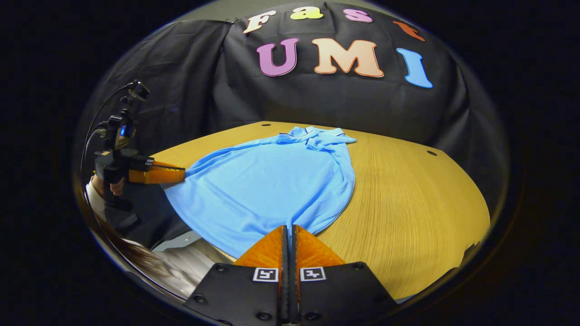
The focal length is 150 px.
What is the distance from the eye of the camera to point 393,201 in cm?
17.8

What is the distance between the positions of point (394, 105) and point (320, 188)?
0.684m

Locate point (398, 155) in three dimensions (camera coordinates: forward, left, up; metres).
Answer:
(0.364, -0.345, 0.043)

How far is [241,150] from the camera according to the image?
0.385 m

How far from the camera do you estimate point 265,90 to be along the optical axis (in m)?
0.769

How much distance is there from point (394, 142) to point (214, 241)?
2.288 feet

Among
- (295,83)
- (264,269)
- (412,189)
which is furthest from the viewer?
(295,83)

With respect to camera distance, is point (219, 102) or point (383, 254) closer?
point (383, 254)

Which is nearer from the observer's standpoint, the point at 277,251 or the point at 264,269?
the point at 264,269

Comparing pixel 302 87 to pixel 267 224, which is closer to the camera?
pixel 267 224

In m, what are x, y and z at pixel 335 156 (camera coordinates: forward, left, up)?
(0.337, -0.109, 0.028)

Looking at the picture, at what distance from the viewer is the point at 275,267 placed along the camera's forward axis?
7.2cm

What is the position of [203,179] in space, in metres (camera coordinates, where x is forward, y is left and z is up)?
(0.242, 0.167, -0.027)

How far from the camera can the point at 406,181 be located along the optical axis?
0.226 meters

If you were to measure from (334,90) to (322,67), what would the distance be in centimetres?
16.7

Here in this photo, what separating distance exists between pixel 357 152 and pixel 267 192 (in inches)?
11.24

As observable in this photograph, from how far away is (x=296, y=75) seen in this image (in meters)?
0.658

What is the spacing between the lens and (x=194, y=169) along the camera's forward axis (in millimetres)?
265

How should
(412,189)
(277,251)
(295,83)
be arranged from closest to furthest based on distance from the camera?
(277,251) → (412,189) → (295,83)

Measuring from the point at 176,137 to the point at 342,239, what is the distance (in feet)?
3.344

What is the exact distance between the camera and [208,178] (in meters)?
0.248

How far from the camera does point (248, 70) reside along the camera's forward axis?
723 millimetres

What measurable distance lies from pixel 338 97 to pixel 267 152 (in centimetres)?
55.0
